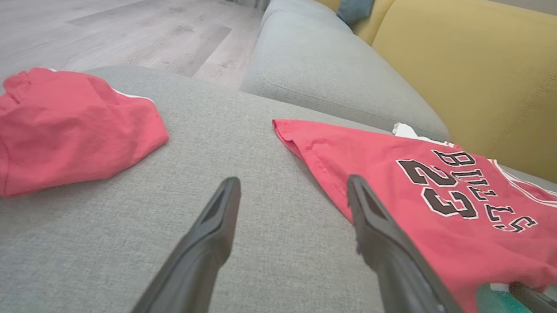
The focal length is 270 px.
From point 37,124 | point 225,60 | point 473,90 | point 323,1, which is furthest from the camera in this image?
point 323,1

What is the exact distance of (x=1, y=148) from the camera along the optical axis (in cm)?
18.1

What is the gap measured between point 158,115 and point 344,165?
203 millimetres

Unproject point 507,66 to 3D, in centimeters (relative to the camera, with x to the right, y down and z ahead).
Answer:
(56.4, -22.4, 63.1)

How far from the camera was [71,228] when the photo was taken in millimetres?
187

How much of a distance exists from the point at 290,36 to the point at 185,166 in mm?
807

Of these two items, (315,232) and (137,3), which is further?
(137,3)

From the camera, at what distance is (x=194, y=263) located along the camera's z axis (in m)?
0.068

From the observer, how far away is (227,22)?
7.843ft

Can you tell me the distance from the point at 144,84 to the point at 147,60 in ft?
3.603

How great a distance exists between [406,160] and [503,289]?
0.557 feet

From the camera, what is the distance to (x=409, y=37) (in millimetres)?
1150

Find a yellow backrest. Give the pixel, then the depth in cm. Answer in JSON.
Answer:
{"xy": [492, 70], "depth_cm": 67.2}

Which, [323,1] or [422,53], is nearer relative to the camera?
[422,53]

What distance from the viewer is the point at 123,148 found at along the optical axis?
232 mm

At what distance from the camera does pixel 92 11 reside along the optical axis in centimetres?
165.7

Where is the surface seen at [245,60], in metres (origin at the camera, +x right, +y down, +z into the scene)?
(-0.207, -0.606, 1.730)

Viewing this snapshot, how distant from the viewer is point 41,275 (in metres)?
0.162
